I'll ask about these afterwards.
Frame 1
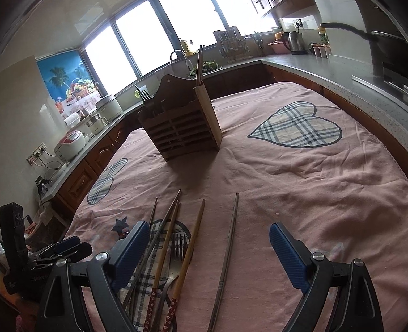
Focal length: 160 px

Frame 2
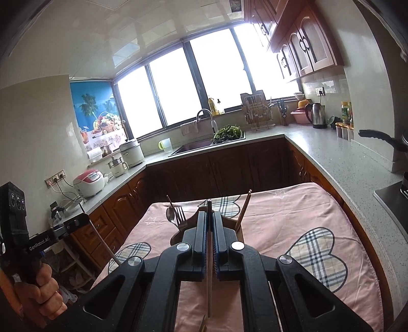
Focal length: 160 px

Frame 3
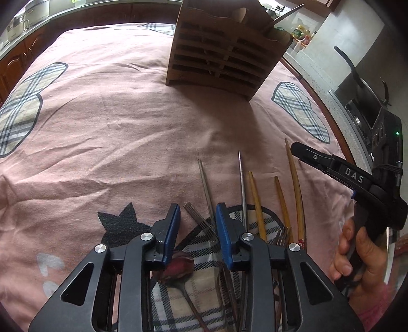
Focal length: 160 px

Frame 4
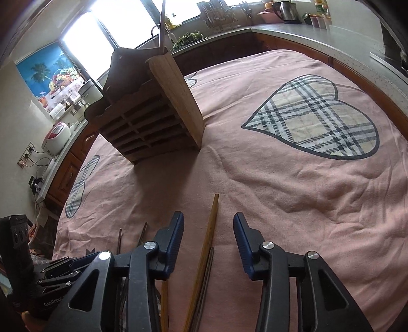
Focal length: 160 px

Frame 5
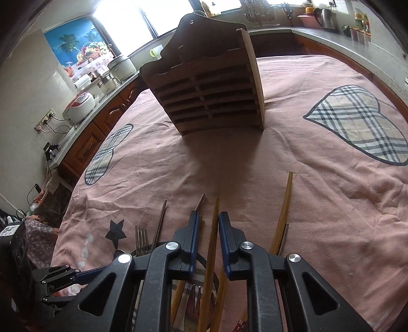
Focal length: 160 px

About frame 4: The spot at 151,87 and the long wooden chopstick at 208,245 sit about 172 millimeters from each other.
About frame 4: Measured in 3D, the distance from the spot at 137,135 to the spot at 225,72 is 308 millimeters.
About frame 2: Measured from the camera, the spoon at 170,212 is 359 millimeters away.
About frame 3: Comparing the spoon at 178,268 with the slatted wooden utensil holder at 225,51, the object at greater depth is the slatted wooden utensil holder.
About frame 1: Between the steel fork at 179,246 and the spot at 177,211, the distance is 63 millimeters.
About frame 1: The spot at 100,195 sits 410 millimeters from the camera.
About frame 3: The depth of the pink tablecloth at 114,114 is 150 millimeters.
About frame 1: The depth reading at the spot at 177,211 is 250 millimeters.
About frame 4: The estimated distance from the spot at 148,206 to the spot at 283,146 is 182 millimeters.
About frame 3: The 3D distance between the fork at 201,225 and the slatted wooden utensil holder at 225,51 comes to 200 millimeters.
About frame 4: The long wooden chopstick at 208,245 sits 134 millimeters from the camera.
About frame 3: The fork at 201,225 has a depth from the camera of 129 millimeters.
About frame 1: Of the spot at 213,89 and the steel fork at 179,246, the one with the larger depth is the spot at 213,89.
